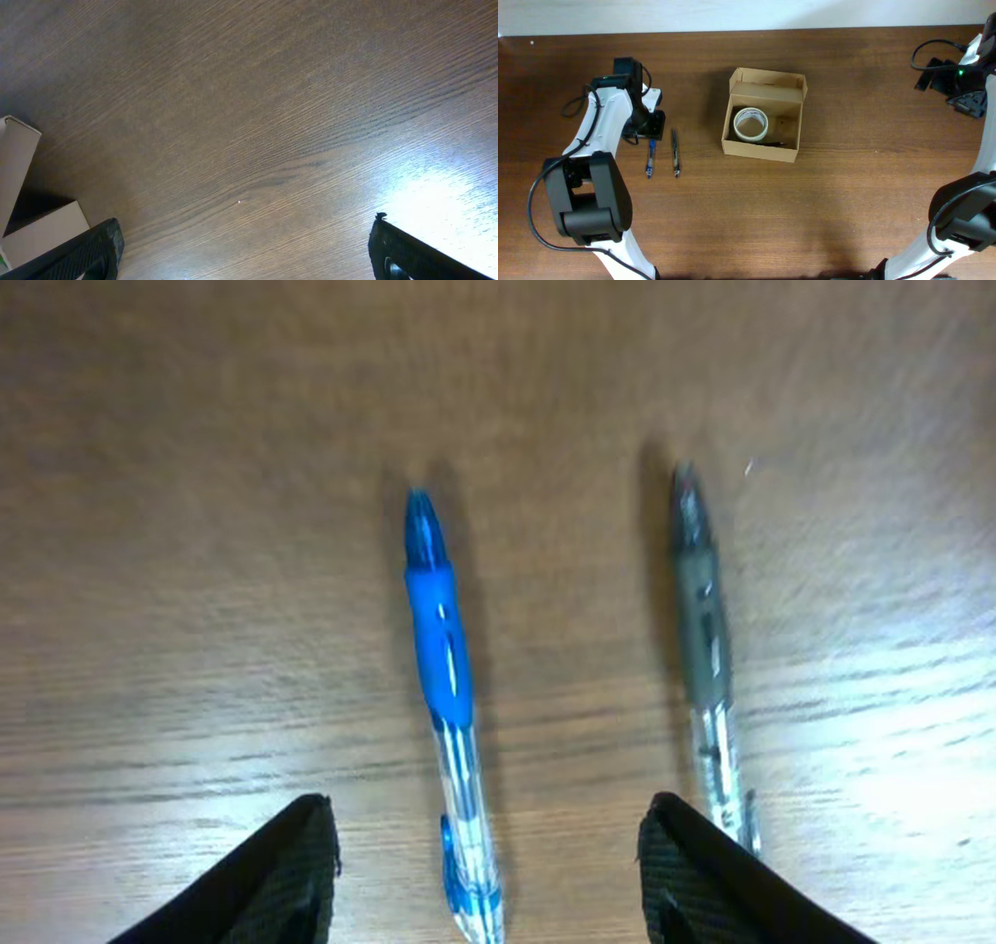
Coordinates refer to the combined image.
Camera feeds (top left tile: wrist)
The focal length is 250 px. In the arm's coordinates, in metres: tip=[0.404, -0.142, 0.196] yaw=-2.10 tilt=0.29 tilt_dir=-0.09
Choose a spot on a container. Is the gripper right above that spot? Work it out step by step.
Container: at (19, 187)
Going straight down, the gripper lands at: (270, 140)
Offset right in the picture: about -0.286 m
Offset up in the picture: about -0.054 m
Picture right, in the arm's axes = (cos(yaw), sin(yaw)) = (cos(-2.10), sin(-2.10)) = (-0.505, -0.863)
Picture up, in the arm's axes = (-sin(yaw), cos(yaw)) = (0.863, -0.505)
Move = offset right * picture right + offset up * picture up = -0.286 * (-0.505, -0.863) + (-0.054) * (0.863, -0.505) = (0.098, 0.274) m
New position = tip + move = (0.404, -0.142) + (0.098, 0.274) = (0.502, 0.132) m
Length of the move = sqrt(0.098^2 + 0.274^2) = 0.291 m
Lined up (within 0.02 m)? 0.291 >= 0.02, so no
